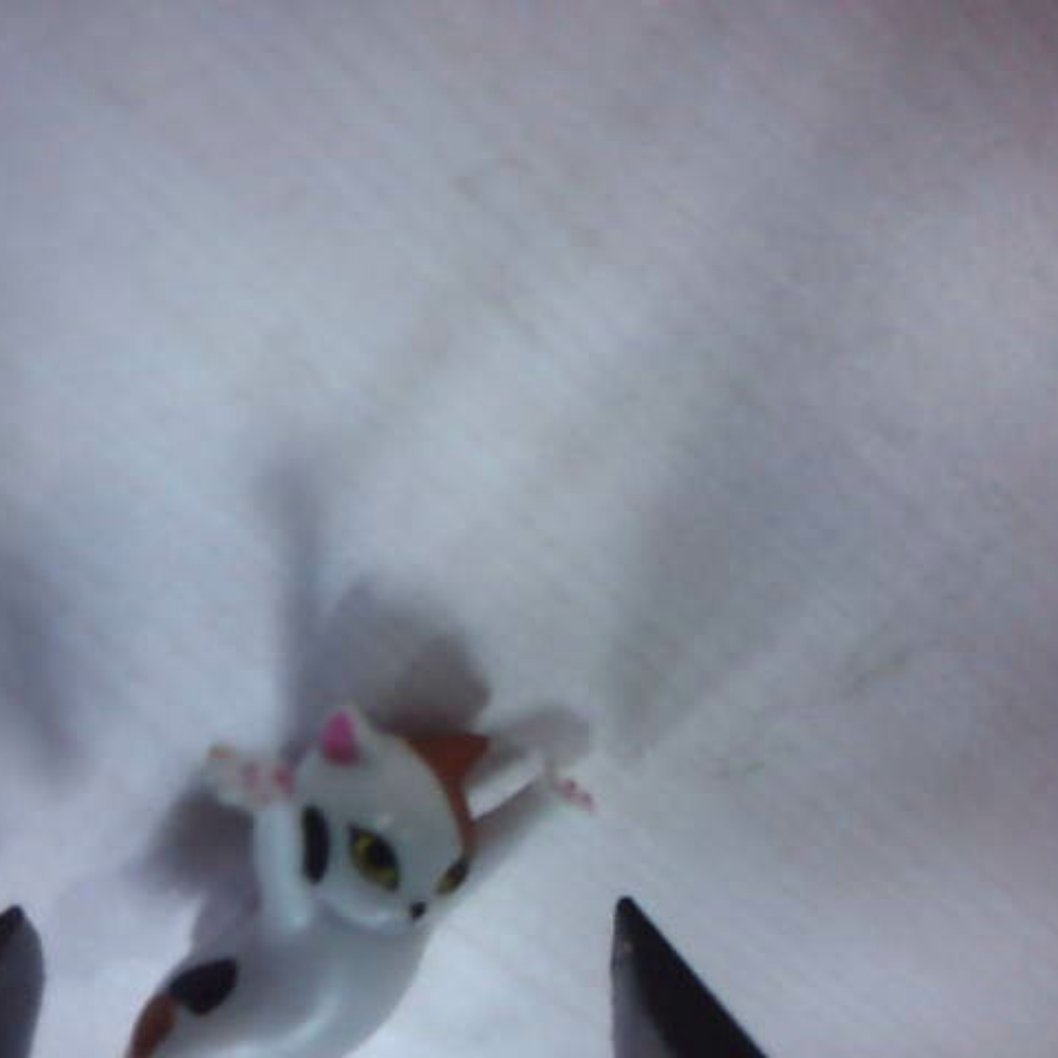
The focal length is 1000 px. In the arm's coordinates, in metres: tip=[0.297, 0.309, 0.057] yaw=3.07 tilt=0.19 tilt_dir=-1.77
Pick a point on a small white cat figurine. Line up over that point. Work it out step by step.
Small white cat figurine: pixel (371, 832)
Where the gripper would land: (332, 903)
Gap right in the image ≈ 0.004 m
Gap up in the image ≈ 0.007 m
Image right, in the arm's axes = (cos(yaw), sin(yaw)) = (cos(3.07), sin(3.07)) = (-0.997, 0.072)
Image up, in the arm's axes = (-sin(yaw), cos(yaw)) = (-0.072, -0.997)
Move = gap right × image right + gap up × image up = 0.004 × (-0.997, 0.072) + 0.007 × (-0.072, -0.997) = (-0.004, -0.007) m
Target = tip + move = (0.297, 0.309) + (-0.004, -0.007) = (0.293, 0.302) m
Length of the move = √((-0.004)² + (-0.007)²) = 0.008 m
Already lined up (within 0.02 m)? 0.008 < 0.02, so yes
